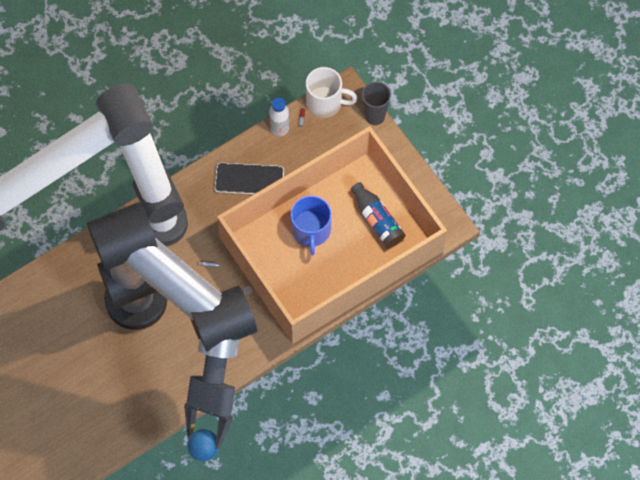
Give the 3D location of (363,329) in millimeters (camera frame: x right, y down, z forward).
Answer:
(114, 234, 5004)

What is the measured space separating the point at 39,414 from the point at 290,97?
4.865 feet

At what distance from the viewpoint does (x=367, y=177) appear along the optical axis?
4321 mm

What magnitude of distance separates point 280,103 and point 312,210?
25.0cm

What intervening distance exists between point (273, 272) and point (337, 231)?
6.81 inches

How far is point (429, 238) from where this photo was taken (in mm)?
4138

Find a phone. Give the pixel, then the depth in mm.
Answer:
(245, 178), 4314 mm

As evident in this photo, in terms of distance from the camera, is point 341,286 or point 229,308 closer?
point 229,308

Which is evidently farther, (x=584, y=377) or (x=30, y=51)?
(x=30, y=51)

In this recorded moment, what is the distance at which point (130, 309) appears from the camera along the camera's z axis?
13.594 feet

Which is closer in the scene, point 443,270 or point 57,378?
point 57,378

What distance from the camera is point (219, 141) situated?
521.2 centimetres

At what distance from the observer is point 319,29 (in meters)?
5.346

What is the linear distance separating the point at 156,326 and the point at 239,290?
1.304 feet

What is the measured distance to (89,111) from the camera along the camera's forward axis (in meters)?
5.245

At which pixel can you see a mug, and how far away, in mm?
(325,93), 4402 mm

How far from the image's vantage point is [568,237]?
5.106 metres

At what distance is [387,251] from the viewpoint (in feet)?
13.951

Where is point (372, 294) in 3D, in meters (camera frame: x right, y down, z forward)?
(0.116, 0.120, 4.212)
